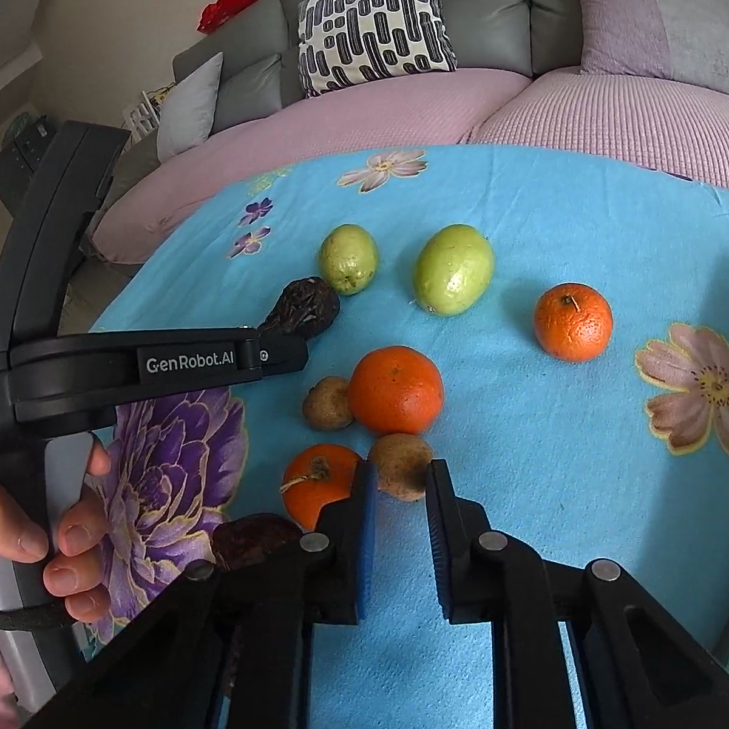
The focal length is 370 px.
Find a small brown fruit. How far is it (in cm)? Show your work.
Position in the image: (400, 464)
Endpoints: (390, 497), (405, 433)
Size in the image = sqrt((405 - 390)^2 + (497 - 433)^2) = 66 px
Physical size: about 2.4 cm
Distance from the camera = focal length * physical size / size in the image = 370 * 2.4 / 66 = 13.5 cm
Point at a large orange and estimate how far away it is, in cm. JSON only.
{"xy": [396, 391], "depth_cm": 14.0}
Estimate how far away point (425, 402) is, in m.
0.14
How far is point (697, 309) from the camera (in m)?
0.14
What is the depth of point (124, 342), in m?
0.08
